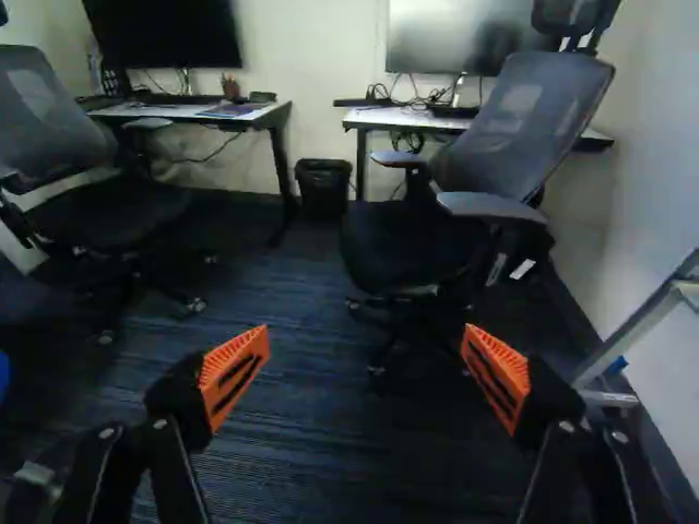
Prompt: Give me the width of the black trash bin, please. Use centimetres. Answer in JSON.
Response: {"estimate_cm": 33}

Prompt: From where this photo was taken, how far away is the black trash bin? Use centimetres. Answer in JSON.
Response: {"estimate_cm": 174}

